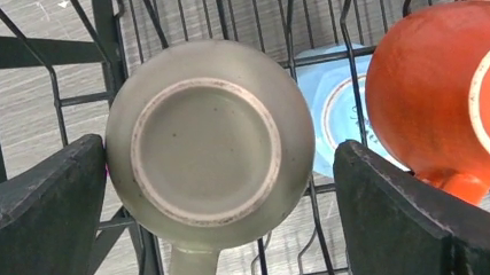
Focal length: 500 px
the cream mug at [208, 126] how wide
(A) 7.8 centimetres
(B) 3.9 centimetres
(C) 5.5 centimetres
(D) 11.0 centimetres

C

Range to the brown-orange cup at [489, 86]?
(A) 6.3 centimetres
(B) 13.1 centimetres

B

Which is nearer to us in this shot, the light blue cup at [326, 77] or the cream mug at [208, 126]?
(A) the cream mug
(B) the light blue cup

A

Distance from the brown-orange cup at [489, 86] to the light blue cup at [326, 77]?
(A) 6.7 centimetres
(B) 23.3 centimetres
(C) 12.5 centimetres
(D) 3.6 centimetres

C

